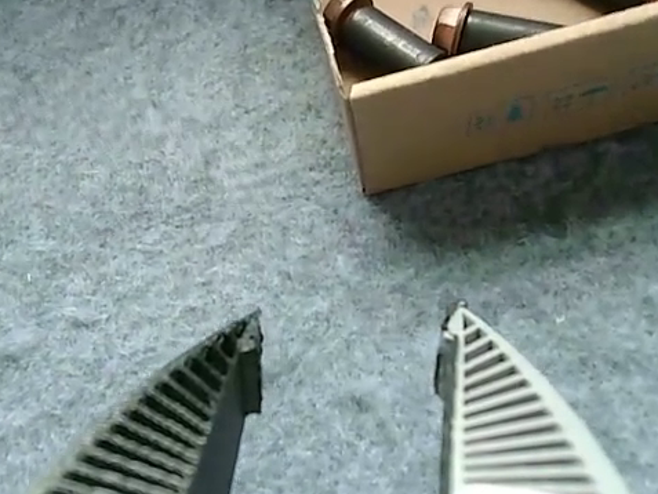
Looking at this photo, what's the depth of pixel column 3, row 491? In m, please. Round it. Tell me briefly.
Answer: The camera is separated from pixel column 3, row 491 by 0.18 m.
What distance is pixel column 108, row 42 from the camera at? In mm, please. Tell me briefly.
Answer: The estimated depth of pixel column 108, row 42 from the camera is 253 mm.
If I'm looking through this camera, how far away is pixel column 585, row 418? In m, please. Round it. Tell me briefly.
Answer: Measured from the camera, pixel column 585, row 418 is 0.17 m away.
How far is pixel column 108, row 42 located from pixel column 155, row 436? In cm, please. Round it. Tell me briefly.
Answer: Going straight from pixel column 108, row 42 to pixel column 155, row 436 covers 21 cm.
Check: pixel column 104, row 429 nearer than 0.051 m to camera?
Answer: No.
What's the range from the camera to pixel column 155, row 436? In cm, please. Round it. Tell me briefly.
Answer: The z-distance from the camera to pixel column 155, row 436 is 9 cm.
